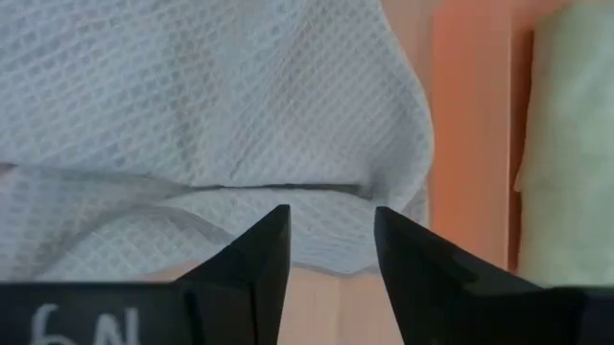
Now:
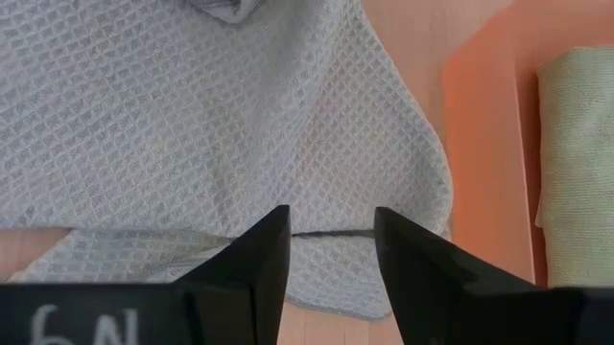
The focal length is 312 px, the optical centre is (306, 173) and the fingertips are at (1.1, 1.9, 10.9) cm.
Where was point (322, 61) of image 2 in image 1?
out of view
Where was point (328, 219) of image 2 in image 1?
[301, 172]
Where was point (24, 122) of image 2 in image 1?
out of view
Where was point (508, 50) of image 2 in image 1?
[507, 6]
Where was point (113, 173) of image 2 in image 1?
[60, 106]
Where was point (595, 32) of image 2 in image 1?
out of view
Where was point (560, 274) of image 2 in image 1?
[534, 239]
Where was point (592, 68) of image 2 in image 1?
[591, 26]
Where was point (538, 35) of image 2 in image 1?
out of view
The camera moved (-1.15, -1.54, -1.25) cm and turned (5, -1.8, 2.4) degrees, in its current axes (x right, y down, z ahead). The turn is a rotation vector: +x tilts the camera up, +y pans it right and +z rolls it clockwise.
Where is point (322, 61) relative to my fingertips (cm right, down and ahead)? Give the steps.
In image 1: out of view, so can't triangulate
Depth ≈ 20.6 cm
Right of the camera = (x − centre x) × depth / focal length = (322 − 306) × 20.6 / 312 = 1.1 cm
Down from the camera = (y − centre y) × depth / focal length = (61 − 173) × 20.6 / 312 = -7.4 cm
From the fingertips = (right, down, depth) − fingertips = (1.1, -7.4, 20.6) − (1.1, 1.9, 10.9) = (0.0, -9.3, 9.7) cm
Is that point where the fingertips would close? no
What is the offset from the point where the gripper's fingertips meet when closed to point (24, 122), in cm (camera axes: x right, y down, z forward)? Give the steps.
In image 1: out of view, so can't triangulate
Depth ≈ 17.2 cm
Right of the camera ≈ -15.8 cm
Down from the camera ≈ -2.9 cm
From the fingertips = (right, down, depth) − fingertips = (-15.8, -2.9, 17.2) − (1.1, 1.9, 10.9) = (-16.9, -4.8, 6.3) cm
Is that point where the fingertips would close? no
